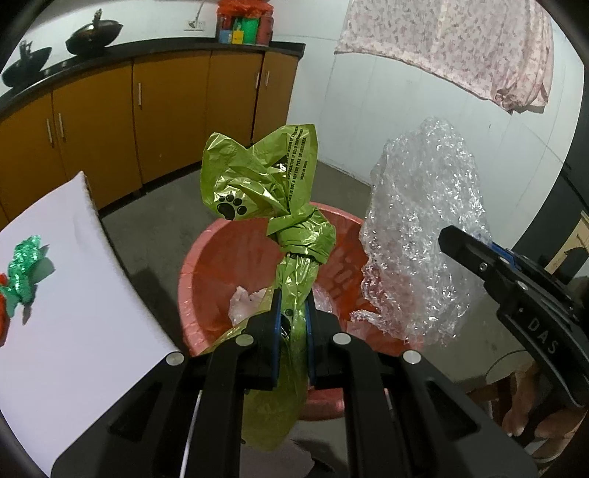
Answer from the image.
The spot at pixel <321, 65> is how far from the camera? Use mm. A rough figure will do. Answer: The depth is 1220 mm.
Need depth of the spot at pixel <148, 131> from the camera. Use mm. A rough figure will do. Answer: 829 mm, roughly.
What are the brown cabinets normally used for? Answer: Storing things
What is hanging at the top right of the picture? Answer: A pale floral curtain or cloth
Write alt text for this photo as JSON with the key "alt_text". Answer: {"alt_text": "A black gripper in a room with brown cabinets, with a knotted green plastic bag in front of a round reddish tub and a crumpled clear plastic bag to the right."}
